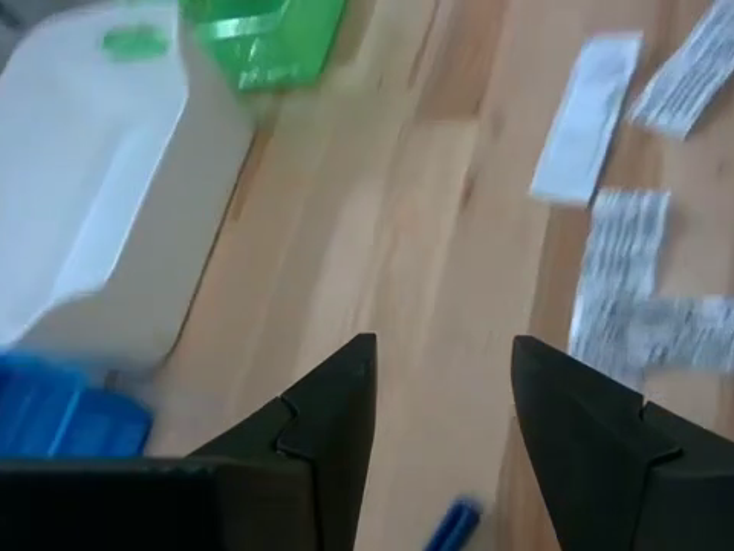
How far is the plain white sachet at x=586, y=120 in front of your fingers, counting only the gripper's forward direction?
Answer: 154 mm ahead.
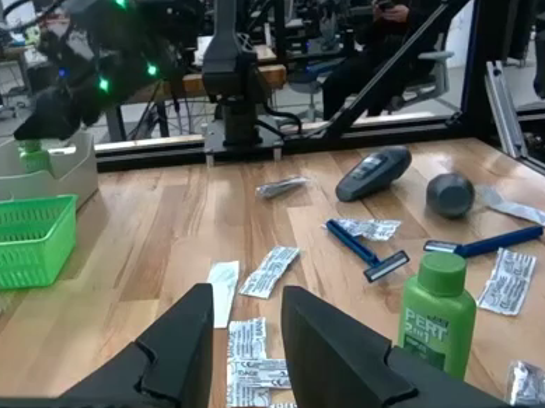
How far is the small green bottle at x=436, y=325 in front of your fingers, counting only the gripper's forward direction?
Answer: 116 mm ahead.
